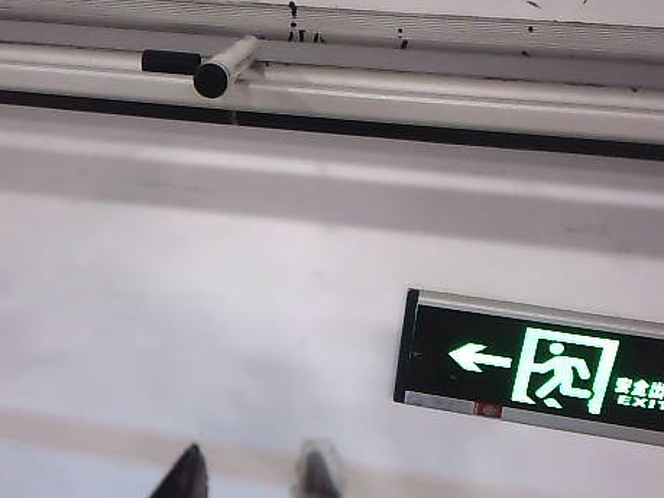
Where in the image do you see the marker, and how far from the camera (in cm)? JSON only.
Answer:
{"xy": [227, 65], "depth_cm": 28.0}

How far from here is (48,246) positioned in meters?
0.465

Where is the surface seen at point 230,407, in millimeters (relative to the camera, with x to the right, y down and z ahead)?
(-78, 121, 512)

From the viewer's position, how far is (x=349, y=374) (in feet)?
1.587

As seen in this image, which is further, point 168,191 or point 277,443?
point 277,443

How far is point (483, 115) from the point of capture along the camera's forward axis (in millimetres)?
319

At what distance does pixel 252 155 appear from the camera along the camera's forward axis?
41.0cm

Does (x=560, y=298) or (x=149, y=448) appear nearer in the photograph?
(x=560, y=298)

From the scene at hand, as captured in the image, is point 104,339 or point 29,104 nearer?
point 29,104

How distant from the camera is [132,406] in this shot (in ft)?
1.716

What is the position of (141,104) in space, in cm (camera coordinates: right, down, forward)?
(-12.0, -9.0, 40.4)

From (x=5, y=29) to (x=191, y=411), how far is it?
0.304 metres

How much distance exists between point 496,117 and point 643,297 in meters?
0.184

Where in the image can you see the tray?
(485, 90)

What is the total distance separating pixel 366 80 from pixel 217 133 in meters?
0.102

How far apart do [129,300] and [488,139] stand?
0.902ft

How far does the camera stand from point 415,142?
39.6 centimetres

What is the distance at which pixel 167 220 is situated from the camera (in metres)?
0.442

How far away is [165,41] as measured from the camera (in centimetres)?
39.0
